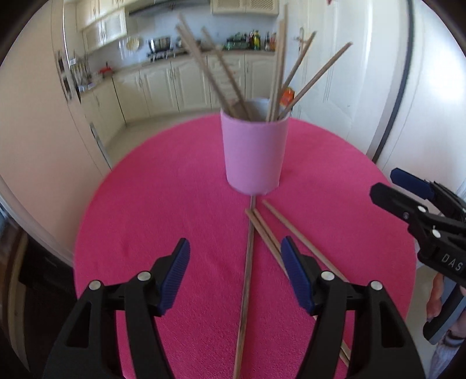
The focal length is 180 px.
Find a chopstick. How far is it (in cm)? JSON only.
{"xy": [245, 301], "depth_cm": 15.2}
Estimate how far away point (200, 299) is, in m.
0.16
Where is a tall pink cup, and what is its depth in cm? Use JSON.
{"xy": [253, 146], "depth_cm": 18.0}
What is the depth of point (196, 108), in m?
1.96
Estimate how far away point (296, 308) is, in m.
0.15
